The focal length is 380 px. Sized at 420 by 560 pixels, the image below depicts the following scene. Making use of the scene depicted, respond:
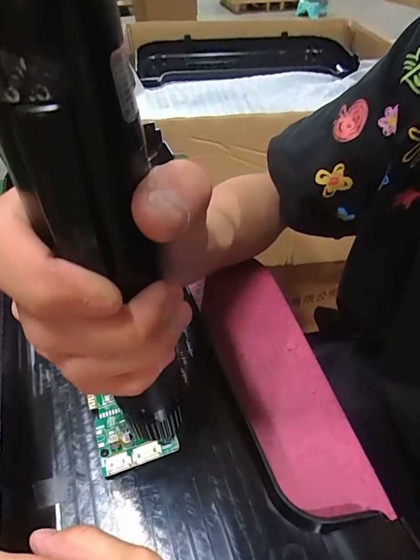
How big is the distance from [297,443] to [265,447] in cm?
2.1

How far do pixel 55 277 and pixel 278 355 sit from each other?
219mm

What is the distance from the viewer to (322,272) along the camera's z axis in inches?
31.84

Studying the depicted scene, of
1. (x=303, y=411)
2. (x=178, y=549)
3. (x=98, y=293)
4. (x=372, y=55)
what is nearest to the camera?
(x=98, y=293)

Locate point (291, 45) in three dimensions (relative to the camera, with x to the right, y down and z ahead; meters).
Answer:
(0.190, -0.545, 0.885)

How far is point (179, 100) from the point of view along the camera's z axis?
710 mm

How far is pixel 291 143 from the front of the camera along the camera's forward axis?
352 millimetres

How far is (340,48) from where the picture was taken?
2.879ft

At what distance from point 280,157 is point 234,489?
0.889ft

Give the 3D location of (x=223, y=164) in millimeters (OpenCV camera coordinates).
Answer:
(20, -176, 580)

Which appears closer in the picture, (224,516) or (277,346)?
(224,516)

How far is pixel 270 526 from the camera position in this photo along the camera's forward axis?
0.693 ft

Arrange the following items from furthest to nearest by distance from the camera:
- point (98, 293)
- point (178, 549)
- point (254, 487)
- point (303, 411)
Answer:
point (303, 411) → point (254, 487) → point (178, 549) → point (98, 293)

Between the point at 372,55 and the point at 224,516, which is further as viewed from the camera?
the point at 372,55

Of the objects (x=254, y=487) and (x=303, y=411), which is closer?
(x=254, y=487)

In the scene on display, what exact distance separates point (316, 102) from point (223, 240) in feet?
1.980

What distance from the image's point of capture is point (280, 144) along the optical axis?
360 millimetres

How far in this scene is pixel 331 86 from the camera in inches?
30.12

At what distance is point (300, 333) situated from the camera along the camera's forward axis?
30.5 centimetres

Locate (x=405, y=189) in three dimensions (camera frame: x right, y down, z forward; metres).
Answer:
(0.150, -0.069, 0.293)

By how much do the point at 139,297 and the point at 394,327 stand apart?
298 millimetres

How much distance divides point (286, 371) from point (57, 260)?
0.215 metres

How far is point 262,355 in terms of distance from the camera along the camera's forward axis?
11.46 inches
